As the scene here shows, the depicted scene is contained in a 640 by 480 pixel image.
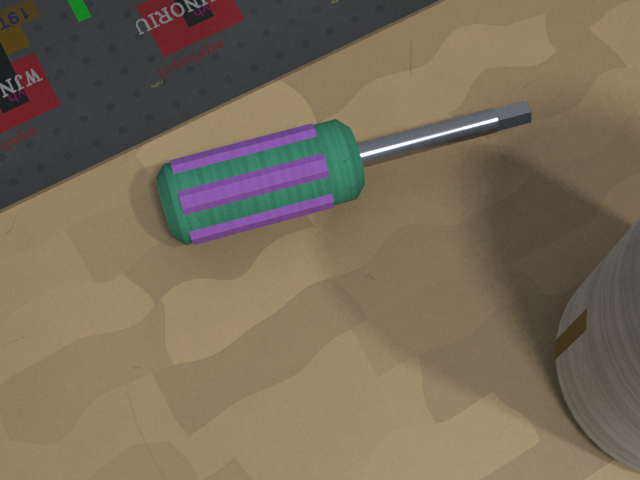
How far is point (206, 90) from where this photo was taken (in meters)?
1.262

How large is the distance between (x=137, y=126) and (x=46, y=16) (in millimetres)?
198

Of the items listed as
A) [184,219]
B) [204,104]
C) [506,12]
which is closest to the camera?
[184,219]

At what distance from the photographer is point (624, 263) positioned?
21.2cm

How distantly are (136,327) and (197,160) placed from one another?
0.161ft

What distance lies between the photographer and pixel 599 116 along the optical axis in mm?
299

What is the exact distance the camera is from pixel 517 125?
284 millimetres

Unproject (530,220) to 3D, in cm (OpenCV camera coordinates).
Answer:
(6.0, -0.6, 28.8)

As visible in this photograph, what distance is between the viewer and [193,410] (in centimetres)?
27.1

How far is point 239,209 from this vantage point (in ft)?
0.881

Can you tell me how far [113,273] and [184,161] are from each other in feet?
0.130

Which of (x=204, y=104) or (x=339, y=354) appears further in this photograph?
(x=204, y=104)

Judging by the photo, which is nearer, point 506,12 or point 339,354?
point 339,354

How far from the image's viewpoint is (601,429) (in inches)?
9.87

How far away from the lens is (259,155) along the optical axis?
0.883 ft

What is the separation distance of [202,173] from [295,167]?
0.080 feet

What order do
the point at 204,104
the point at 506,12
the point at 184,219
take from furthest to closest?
1. the point at 204,104
2. the point at 506,12
3. the point at 184,219

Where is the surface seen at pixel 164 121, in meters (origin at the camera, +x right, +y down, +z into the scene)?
(-0.191, -0.145, 1.248)

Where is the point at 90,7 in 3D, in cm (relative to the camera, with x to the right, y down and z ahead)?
(-29.3, -29.7, 129.9)

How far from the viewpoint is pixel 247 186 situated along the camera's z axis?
0.872 ft

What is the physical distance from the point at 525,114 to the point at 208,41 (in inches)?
41.08

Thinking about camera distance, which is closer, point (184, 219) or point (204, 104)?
point (184, 219)
